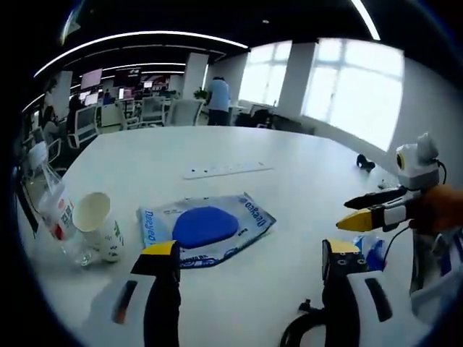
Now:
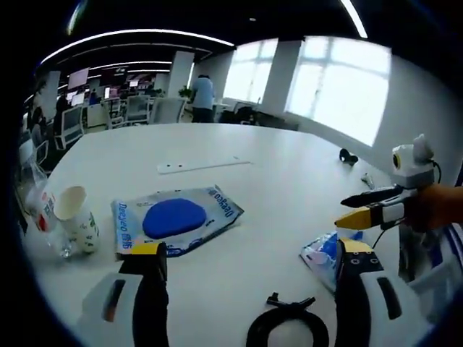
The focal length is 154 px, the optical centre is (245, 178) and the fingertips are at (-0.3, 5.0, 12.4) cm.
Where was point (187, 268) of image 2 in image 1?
[220, 277]
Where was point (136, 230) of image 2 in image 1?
[165, 239]
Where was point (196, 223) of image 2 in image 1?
[228, 232]
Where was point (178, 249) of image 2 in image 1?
[212, 258]
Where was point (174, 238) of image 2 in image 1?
[207, 248]
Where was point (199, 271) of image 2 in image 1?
[234, 280]
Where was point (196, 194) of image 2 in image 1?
[226, 202]
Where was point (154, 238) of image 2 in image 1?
[185, 248]
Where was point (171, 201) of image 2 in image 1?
[200, 209]
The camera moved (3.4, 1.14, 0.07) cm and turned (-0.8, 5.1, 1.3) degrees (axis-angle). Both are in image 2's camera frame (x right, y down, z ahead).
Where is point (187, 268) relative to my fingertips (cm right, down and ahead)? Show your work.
Same point in image 1: (220, 277)
Lens distortion: too large to triangulate
Depth ≈ 16.7 cm
Right of the camera ≈ -7.7 cm
Down from the camera ≈ 12.0 cm
Offset = (right, down, depth) - fingertips = (-7.7, 12.0, 16.7) - (-0.3, 5.0, 12.4) = (-7.4, 7.0, 4.3) cm
If I closed now, would that point be between the fingertips? no
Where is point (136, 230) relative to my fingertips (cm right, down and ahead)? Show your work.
Same point in image 1: (165, 239)
Lens distortion: too large to triangulate
Depth ≈ 18.1 cm
Right of the camera ≈ -16.8 cm
Down from the camera ≈ 8.0 cm
Offset = (right, down, depth) - fingertips = (-16.8, 8.0, 18.1) - (-0.3, 5.0, 12.4) = (-16.5, 3.0, 5.7) cm
If I closed now, would that point be between the fingertips? no
